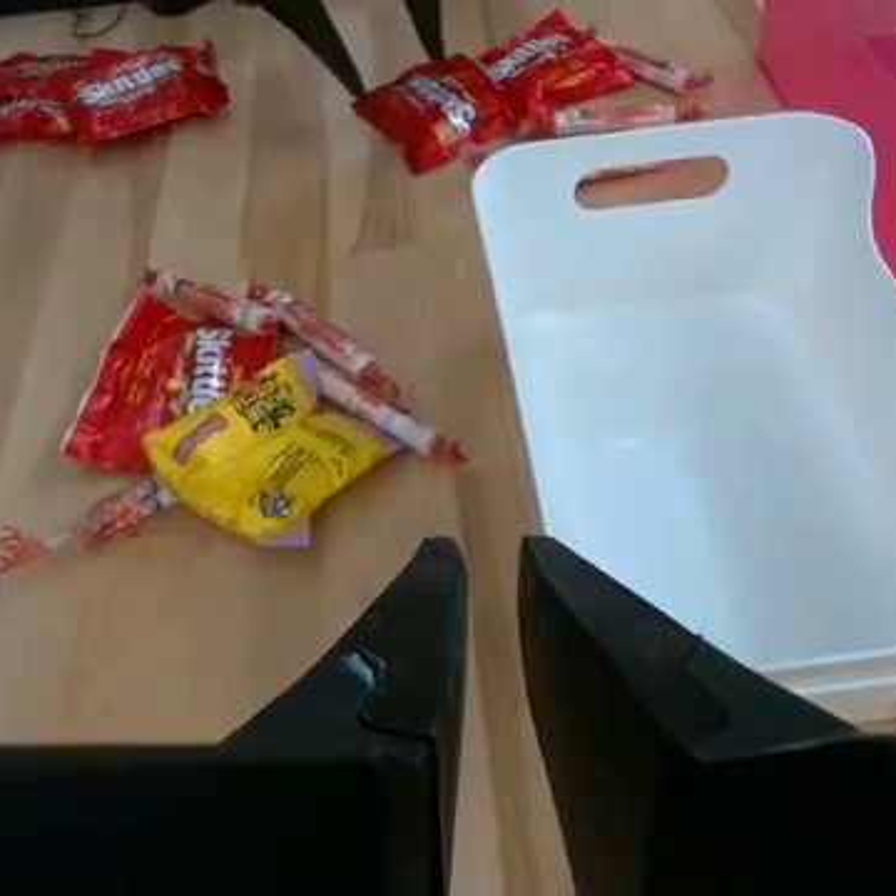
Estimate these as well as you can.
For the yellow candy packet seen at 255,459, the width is 6 cm.
